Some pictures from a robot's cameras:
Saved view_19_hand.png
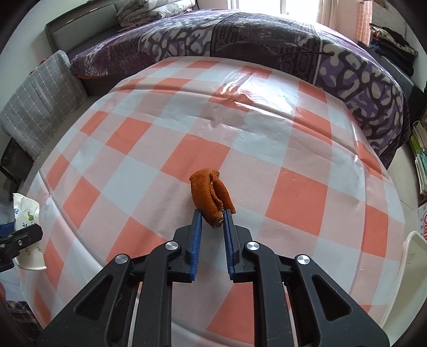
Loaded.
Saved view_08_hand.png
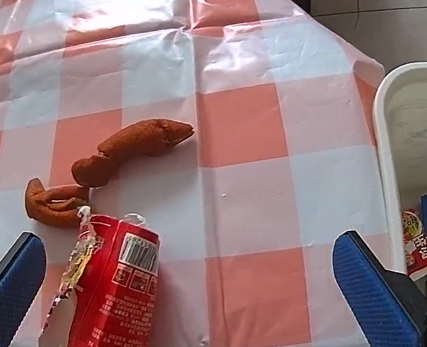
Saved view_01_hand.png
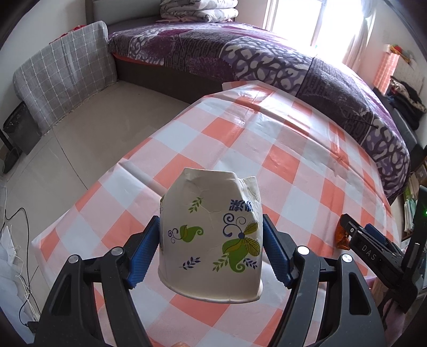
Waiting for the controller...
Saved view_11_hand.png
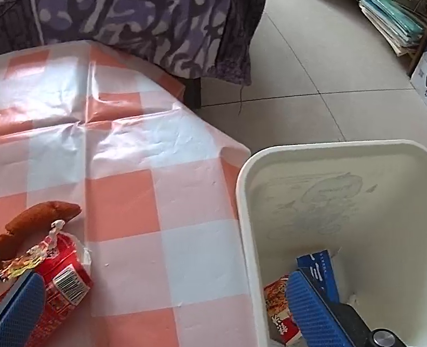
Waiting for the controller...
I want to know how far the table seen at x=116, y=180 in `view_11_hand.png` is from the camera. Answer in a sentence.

I'd estimate 9.8 inches.

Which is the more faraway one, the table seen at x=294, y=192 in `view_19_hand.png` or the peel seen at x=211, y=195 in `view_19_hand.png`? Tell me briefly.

Probably the table.

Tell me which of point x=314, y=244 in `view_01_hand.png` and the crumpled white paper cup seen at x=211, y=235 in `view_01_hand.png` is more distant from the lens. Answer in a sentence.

That's point x=314, y=244 in `view_01_hand.png`.

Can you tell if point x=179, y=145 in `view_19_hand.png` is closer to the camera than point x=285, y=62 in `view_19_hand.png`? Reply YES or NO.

YES

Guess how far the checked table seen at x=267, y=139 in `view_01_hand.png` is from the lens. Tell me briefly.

Close to 10.6 inches.

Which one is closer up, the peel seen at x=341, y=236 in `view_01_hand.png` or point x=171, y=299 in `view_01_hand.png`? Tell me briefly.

Closer: point x=171, y=299 in `view_01_hand.png`

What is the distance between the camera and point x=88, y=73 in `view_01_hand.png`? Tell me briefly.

26.4 inches from the camera.

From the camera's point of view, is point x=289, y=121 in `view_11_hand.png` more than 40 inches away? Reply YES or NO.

NO

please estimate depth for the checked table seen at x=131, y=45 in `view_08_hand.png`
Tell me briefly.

10.9 inches.

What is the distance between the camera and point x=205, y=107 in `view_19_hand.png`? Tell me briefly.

8.0 inches from the camera.

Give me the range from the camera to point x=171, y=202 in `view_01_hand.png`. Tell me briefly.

Somewhere near 3.8 inches.

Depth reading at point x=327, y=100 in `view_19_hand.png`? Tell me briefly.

Around 8.6 inches.

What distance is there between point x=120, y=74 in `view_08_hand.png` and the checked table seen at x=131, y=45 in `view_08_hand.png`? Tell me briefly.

Roughly 1.1 inches in a straight line.

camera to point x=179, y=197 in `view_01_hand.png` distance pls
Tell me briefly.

Depth: 3.7 inches.

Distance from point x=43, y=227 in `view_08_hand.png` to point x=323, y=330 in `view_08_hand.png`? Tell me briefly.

7.5 inches or so.

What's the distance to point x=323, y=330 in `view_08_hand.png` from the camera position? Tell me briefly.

Close to 7.3 inches.

